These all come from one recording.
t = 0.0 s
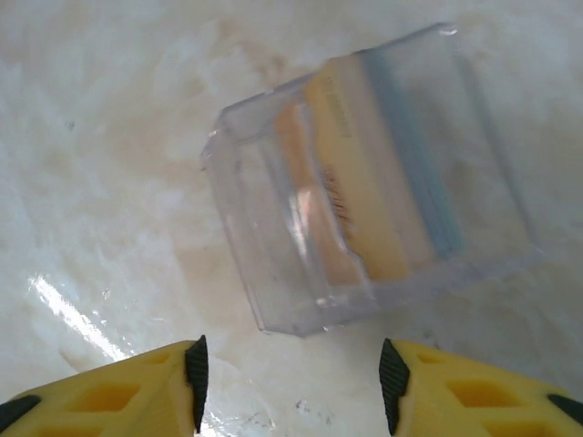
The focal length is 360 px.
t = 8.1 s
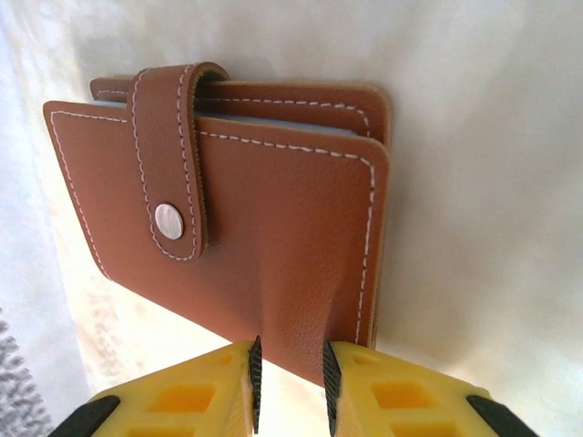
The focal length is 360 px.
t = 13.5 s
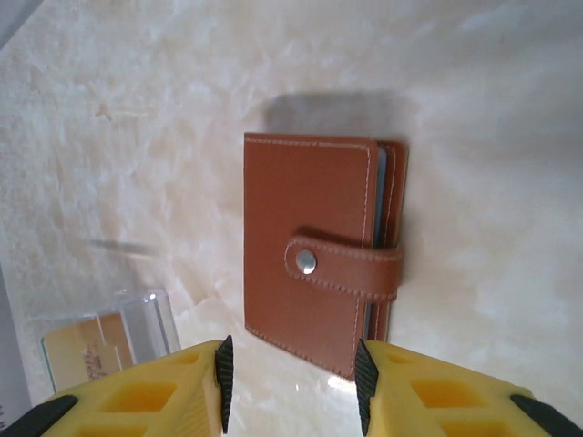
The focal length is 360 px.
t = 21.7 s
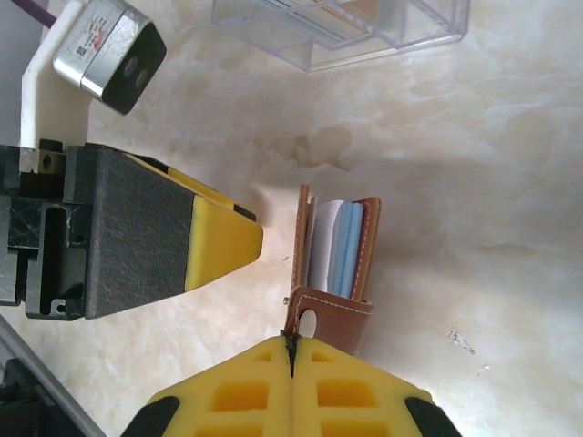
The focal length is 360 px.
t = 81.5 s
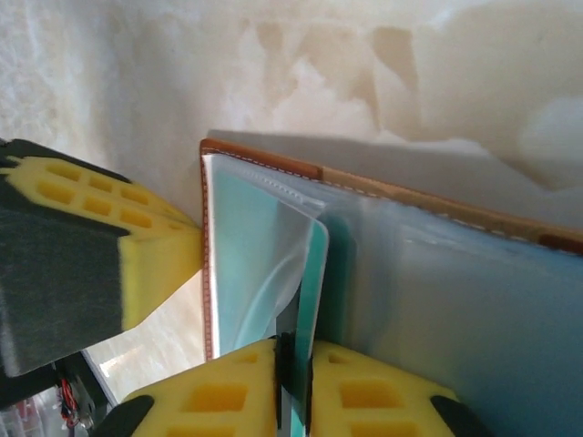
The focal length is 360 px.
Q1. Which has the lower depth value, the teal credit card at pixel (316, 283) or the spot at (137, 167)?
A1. The teal credit card at pixel (316, 283)

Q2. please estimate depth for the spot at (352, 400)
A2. 2.7 in

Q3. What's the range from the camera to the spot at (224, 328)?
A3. 5.4 in

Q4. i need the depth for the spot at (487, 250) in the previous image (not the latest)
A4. 6.4 in

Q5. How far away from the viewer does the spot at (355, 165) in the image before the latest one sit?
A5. 8.1 in

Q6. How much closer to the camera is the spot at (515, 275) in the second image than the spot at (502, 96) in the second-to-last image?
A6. 3.9 in

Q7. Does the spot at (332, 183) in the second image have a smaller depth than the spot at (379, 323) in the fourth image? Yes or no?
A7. Yes

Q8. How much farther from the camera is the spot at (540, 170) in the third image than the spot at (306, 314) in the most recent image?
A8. 1.0 in

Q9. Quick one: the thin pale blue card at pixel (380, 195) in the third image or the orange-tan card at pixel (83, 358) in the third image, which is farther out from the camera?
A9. The orange-tan card

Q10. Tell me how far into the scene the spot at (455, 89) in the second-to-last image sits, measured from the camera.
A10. 7.0 in

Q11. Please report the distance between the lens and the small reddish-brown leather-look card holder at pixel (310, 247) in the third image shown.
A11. 6.0 in

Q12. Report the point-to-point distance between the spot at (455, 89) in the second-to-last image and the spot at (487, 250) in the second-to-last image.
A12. 3.2 in

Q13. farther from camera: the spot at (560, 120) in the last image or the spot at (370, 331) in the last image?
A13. The spot at (370, 331) in the last image

